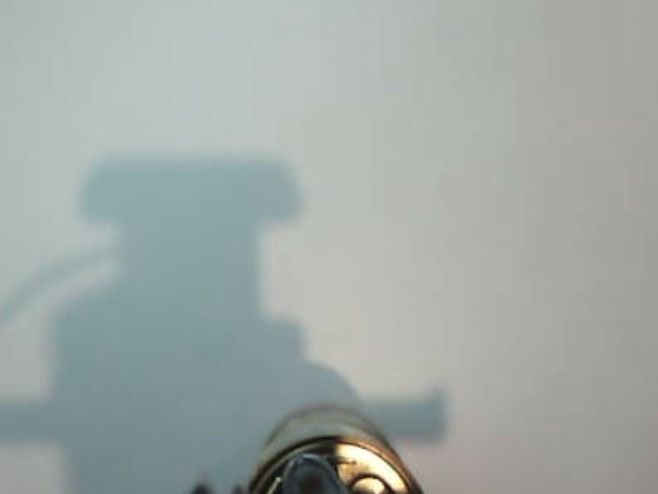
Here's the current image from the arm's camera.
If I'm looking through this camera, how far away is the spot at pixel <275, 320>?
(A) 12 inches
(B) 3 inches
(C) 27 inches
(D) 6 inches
(A) 12 inches
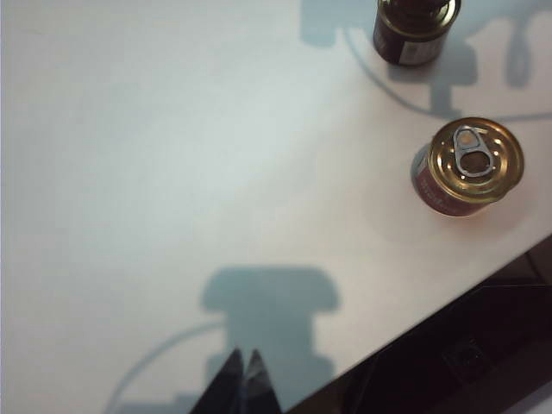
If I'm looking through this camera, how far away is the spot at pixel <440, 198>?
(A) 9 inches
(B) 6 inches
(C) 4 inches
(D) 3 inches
(A) 9 inches
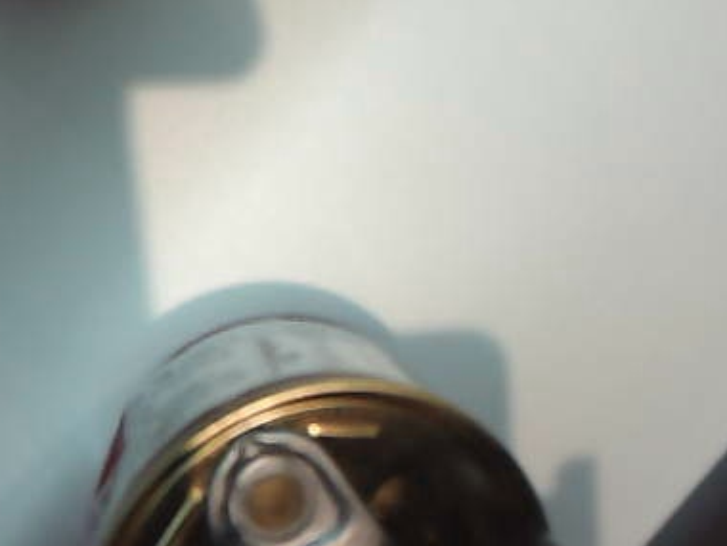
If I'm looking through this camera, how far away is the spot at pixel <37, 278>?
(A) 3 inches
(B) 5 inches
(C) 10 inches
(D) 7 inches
(B) 5 inches
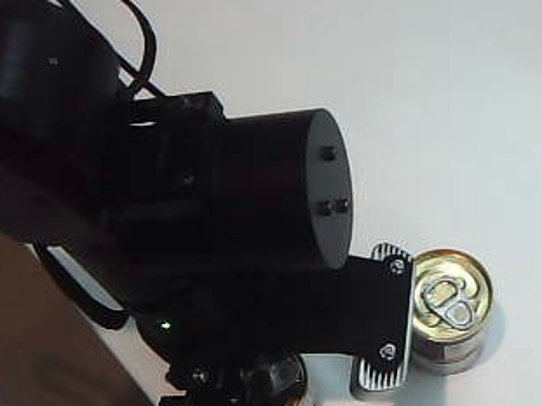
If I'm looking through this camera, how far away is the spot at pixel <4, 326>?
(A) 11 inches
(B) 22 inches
(B) 22 inches
